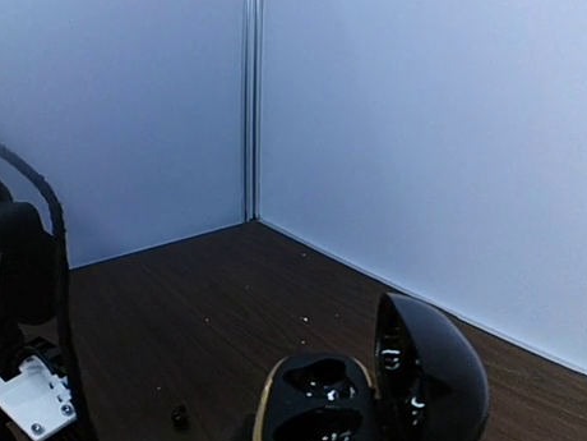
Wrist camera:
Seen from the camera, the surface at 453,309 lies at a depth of 659 millimeters.
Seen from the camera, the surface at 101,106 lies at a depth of 732 millimeters.
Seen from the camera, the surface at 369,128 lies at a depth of 721 millimeters.
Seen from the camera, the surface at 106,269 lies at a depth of 729 millimeters.
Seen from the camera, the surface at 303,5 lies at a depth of 768 millimeters.
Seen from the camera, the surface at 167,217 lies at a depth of 902 millimeters.
